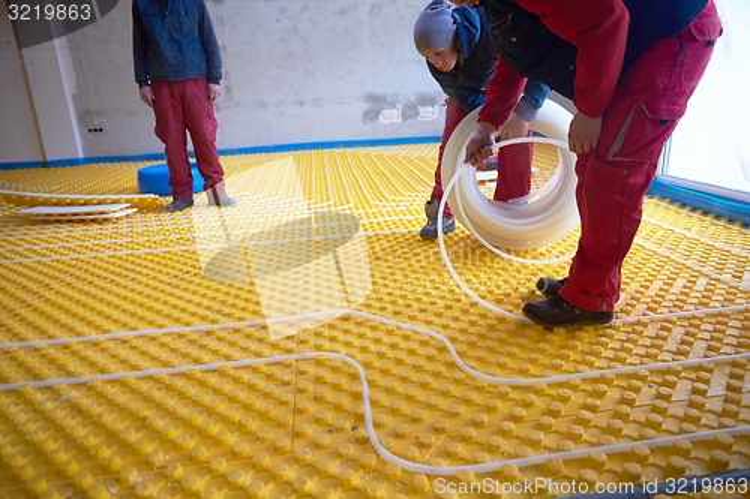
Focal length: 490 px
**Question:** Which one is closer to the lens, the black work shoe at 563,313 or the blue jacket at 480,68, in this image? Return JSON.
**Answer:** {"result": "black work shoe"}

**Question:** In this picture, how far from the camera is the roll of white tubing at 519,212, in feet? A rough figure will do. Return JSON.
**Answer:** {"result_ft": 8}

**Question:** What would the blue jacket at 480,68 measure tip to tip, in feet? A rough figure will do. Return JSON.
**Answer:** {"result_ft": 2}

